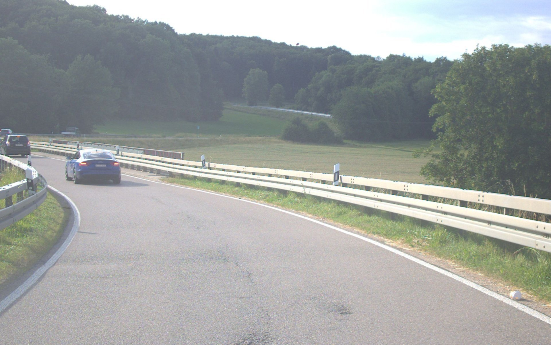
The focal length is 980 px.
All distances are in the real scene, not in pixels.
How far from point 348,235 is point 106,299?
765 cm

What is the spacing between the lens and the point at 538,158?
2051 inches

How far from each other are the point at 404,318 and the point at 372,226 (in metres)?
9.85

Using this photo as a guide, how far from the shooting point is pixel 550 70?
51787mm

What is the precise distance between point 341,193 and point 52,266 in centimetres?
969

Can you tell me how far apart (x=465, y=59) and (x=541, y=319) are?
47.5 metres

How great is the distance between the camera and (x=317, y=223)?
20.6 m

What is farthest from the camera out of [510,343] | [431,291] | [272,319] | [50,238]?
[50,238]

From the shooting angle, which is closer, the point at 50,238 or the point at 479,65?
the point at 50,238

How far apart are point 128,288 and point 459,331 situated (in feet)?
14.6

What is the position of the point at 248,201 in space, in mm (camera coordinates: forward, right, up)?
(28960, -726, -942)

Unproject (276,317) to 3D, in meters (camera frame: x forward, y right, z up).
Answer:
(9.21, 0.03, -1.38)

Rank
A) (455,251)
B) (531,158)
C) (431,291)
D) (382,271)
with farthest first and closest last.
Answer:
(531,158), (455,251), (382,271), (431,291)

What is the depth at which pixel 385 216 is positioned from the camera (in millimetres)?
19866

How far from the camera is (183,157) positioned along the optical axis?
46.9 meters

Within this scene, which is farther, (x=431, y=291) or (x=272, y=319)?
(x=431, y=291)

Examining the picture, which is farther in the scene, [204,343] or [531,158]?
[531,158]

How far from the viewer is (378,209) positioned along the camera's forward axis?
20444mm

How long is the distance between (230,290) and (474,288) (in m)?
2.68

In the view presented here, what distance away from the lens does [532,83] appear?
5184cm

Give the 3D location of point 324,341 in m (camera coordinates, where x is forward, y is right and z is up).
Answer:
(8.04, 0.41, -1.40)

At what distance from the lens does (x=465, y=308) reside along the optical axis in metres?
9.45

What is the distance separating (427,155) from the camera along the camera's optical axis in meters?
54.9
